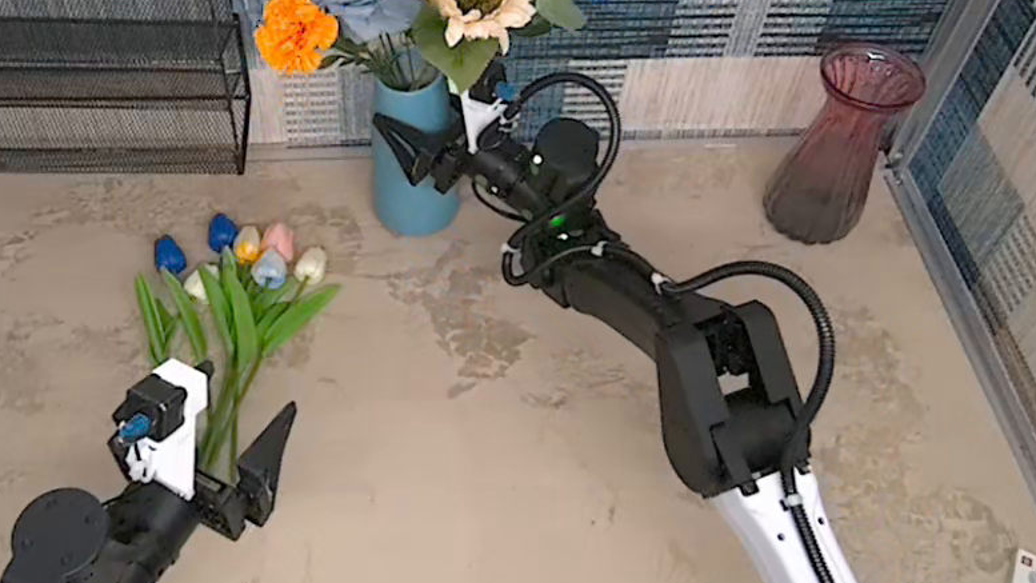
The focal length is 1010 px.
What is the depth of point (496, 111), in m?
0.949
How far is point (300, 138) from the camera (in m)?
1.266
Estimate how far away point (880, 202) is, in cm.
120.9
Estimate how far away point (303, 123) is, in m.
1.245
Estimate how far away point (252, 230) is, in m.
1.125
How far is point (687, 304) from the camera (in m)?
0.805
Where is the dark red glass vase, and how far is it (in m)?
(822, 191), 1.061 m
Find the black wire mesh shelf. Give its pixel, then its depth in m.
(62, 20), 1.130 m
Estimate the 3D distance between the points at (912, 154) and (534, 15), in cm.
74.7
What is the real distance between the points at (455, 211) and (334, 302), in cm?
18.3
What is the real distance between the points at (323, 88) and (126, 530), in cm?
67.2
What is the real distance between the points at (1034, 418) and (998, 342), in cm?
9.6
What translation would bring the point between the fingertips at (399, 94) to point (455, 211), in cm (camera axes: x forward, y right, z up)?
12.6, 6.7, -11.6
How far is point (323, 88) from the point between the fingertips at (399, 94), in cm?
19.6
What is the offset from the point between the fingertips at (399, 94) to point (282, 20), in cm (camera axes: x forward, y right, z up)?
-16.6, -10.5, 3.8
